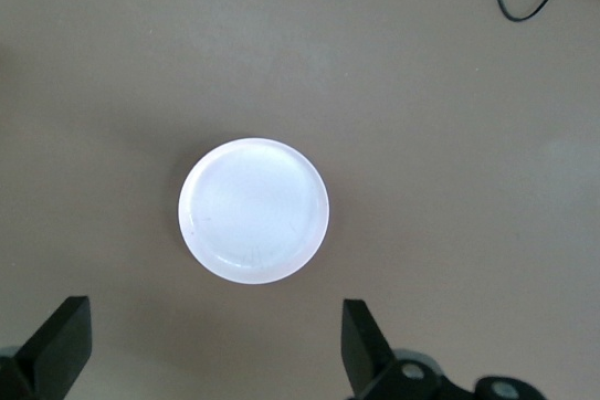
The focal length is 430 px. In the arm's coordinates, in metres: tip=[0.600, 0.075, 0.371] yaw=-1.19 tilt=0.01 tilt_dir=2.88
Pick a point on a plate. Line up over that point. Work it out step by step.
Plate: pixel (252, 207)
Going straight down, the gripper lands at: (238, 167)
Gap right in the image ≈ 0.016 m
Gap up in the image ≈ -0.052 m
Image right, in the arm's axes = (cos(yaw), sin(yaw)) = (cos(-1.19), sin(-1.19)) = (0.372, -0.928)
Image up, in the arm's axes = (-sin(yaw), cos(yaw)) = (0.928, 0.372)
Move = gap right * image right + gap up * image up = 0.016 * (0.372, -0.928) + (-0.052) * (0.928, 0.372) = (-0.042, -0.034) m
New position = tip + move = (0.600, 0.075) + (-0.042, -0.034) = (0.558, 0.041) m
Length of the move = sqrt((-0.042)^2 + (-0.034)^2) = 0.054 m
Already lined up (within 0.02 m)? 0.054 >= 0.02, so no
